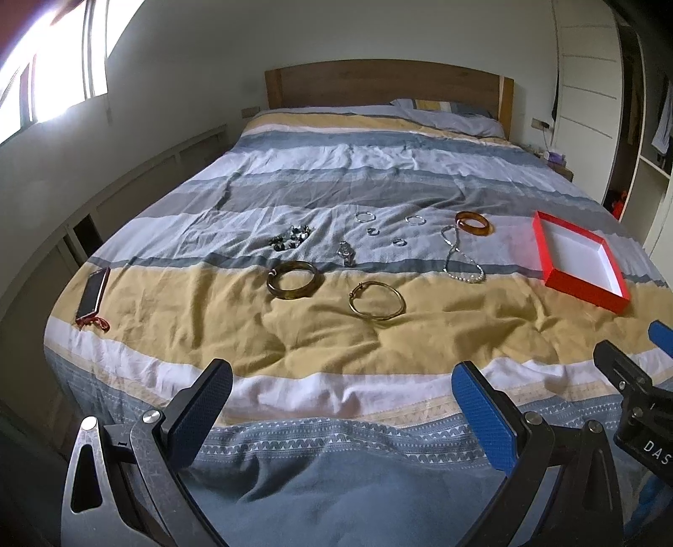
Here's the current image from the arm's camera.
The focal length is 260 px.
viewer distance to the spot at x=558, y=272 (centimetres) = 30.2
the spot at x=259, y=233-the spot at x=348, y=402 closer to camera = spot at x=348, y=402
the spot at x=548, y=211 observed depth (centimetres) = 50.4
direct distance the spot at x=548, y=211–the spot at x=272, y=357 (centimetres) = 72.1
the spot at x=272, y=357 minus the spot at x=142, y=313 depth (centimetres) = -4.7
